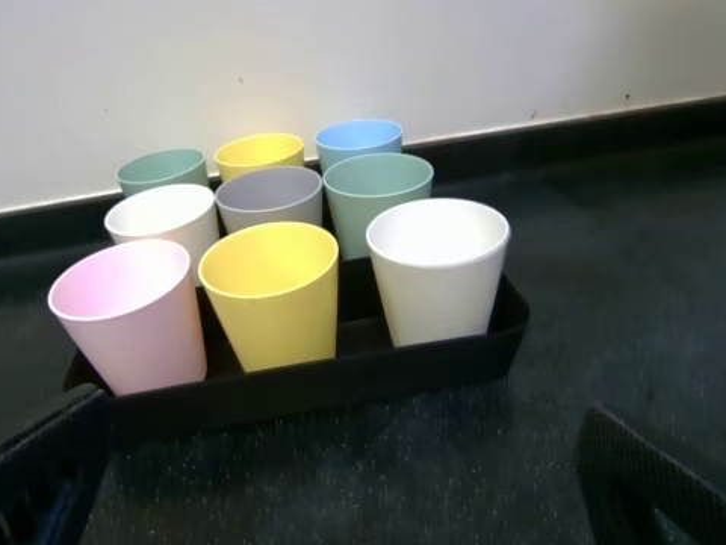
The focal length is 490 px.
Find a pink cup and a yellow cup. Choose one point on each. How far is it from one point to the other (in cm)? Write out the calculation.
Pink cup: at (121, 295), depth: about 28.4 cm
Yellow cup: at (269, 267), depth: about 29.4 cm
Difference in the image plane: about 8.7 cm
Depth difference = 29.4 - 28.4 = 1.0 cm
Total distance = sqrt(difference in the image plane^2 + depth difference^2) = sqrt(8.7^2 + 1.0^2) = 8.8 cm
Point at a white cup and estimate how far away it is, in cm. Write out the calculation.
Location: (437, 236)
Edges: (432, 198), (453, 337)
Span in the image = sqrt((453 - 432)^2 + (337 - 198)^2) = 141 px
Actual span: about 8.2 cm
Depth = focal length * actual span / span in the image = 490 * 8.2 / 141 = 28.5 cm
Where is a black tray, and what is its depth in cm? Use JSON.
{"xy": [374, 371], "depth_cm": 26.8}
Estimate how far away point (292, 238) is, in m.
0.285
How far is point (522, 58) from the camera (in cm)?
46.4
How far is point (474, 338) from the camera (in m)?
0.262
